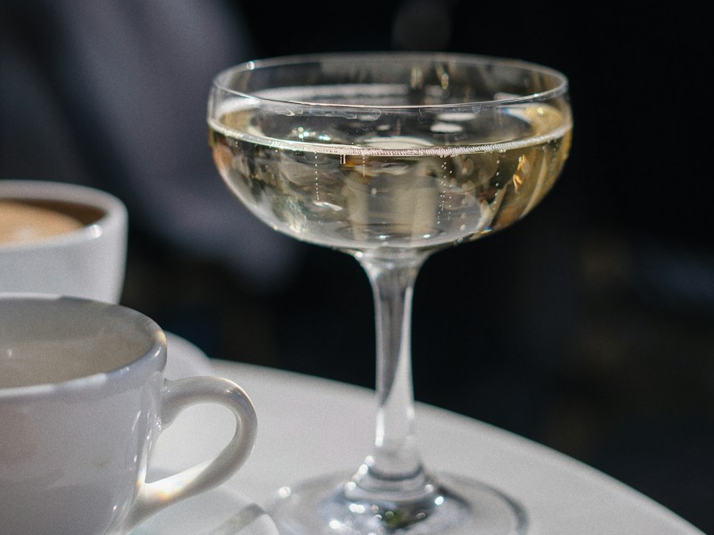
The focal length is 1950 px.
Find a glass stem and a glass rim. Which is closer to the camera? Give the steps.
Glass stem: at (393, 380), depth ≈ 52.3 cm
Glass rim: at (389, 55), depth ≈ 58.0 cm
Compare the depths: 52.3 < 58.0
Closer: glass stem
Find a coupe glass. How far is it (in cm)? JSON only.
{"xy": [391, 217], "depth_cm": 49.7}
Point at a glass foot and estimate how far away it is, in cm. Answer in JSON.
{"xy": [394, 528], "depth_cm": 51.0}
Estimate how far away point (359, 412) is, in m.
0.595
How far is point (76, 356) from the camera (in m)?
0.470
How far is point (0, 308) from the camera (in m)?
0.477
